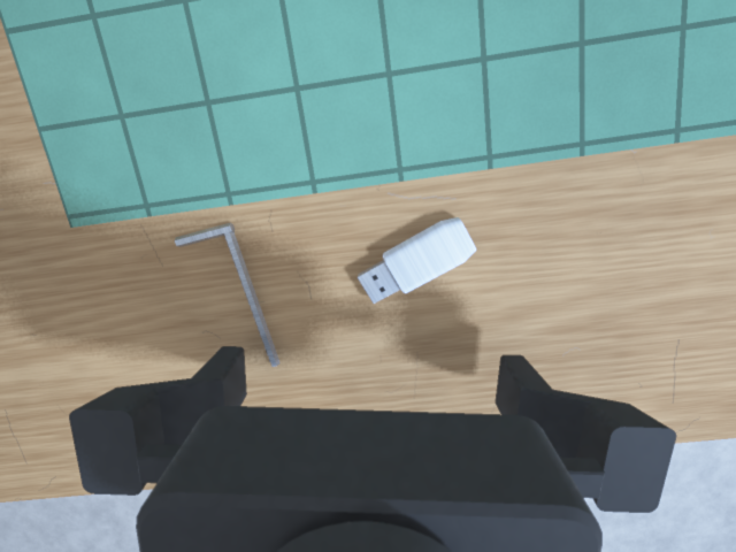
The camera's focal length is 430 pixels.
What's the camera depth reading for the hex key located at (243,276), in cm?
about 16.2 centimetres
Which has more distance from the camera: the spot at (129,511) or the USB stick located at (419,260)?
the spot at (129,511)
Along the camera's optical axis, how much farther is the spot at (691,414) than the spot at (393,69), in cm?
about 3.3 centimetres
